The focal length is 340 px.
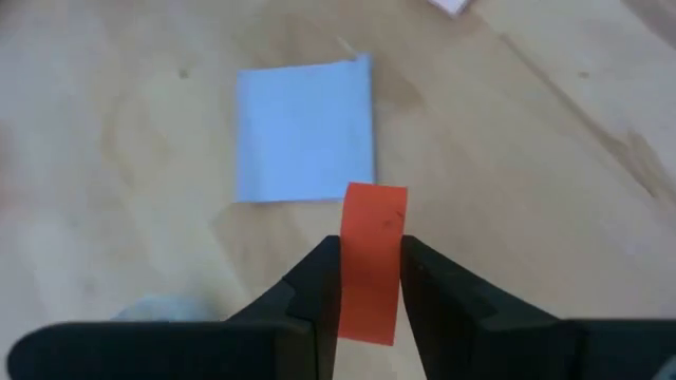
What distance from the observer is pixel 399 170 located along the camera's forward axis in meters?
0.17

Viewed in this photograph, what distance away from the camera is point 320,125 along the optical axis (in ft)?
0.61

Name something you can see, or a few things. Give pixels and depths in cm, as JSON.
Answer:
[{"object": "small red eraser", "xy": [372, 259], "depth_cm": 10.1}]

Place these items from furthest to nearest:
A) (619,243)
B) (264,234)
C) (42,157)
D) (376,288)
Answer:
(42,157) → (264,234) → (619,243) → (376,288)

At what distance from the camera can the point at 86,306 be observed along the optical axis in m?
0.23

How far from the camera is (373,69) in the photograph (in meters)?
0.18

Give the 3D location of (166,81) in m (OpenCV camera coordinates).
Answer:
(-0.115, -0.074, 0.225)

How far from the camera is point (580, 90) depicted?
6.13 inches

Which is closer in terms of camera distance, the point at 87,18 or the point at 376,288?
the point at 376,288

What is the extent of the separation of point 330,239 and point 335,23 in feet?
0.47

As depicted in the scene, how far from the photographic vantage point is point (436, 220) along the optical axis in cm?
16.8

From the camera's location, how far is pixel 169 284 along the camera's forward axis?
208 mm

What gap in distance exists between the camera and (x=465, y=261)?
0.16m

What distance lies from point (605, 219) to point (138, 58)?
0.29 metres

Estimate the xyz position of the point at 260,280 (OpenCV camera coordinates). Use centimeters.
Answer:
(-4.5, 4.9, 19.1)

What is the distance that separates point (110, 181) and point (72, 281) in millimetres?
73

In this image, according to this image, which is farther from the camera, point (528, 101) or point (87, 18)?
point (87, 18)

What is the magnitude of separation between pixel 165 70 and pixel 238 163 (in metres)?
0.09
